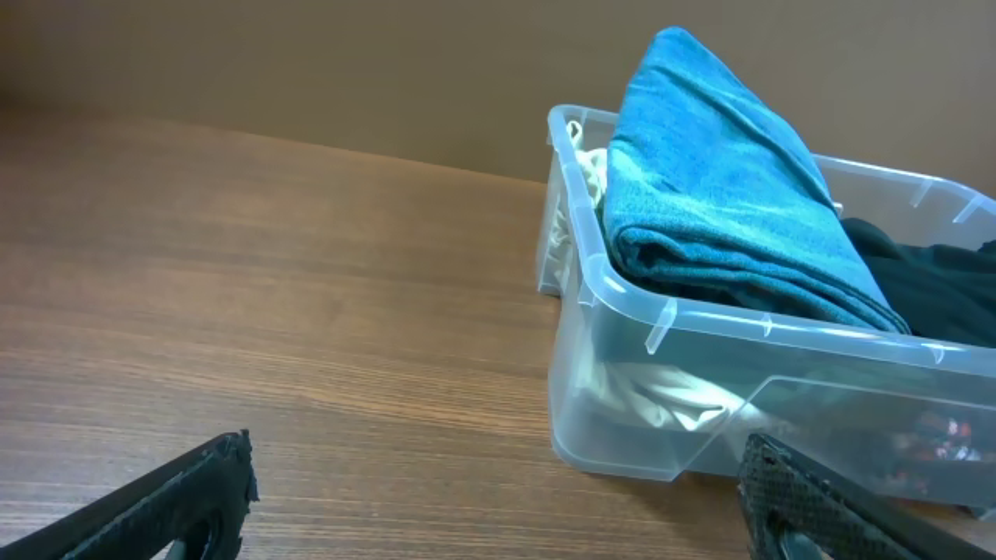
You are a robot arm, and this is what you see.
**Question:** The container located at (876, 399) — how far ahead of the fingertips along the approach axis?
**Answer:** Approx. 0.123 metres.

**Question:** Guess how far the dark garment located at (936, 279) is from the lens.
**Answer:** Approx. 0.342 metres.

**Question:** Work out how far left or right the container located at (876, 399) is from the claw.
**Answer:** 0.184 metres right.

**Question:** How far do I shift left or right to line up with the dark garment located at (936, 279)?
**Answer:** 0.299 metres right.

